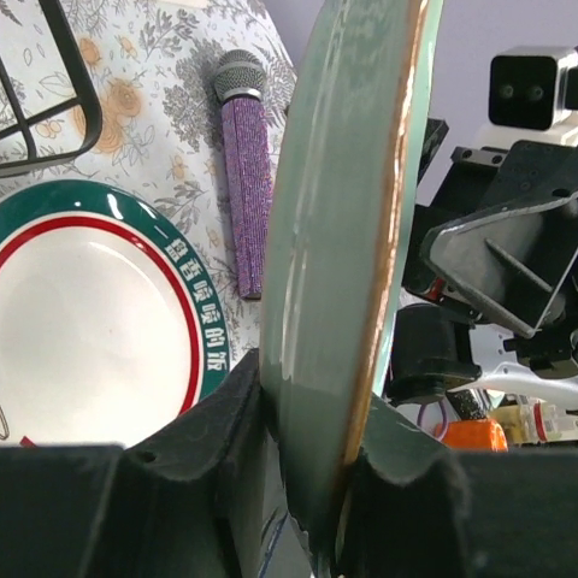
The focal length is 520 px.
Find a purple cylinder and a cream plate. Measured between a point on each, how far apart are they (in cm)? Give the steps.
Purple cylinder: at (247, 181), depth ≈ 45.9 cm
Cream plate: at (68, 324), depth ≈ 30.9 cm
Difference in the image plane ≈ 14.9 cm
Depth difference = 45.9 − 30.9 = 15.0 cm
Total distance = √(difference in the image plane² + depth difference²) = √(14.9² + 15.0²) = 21.1 cm
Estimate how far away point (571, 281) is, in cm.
33.4
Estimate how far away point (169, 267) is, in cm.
37.6
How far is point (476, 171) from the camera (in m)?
0.304
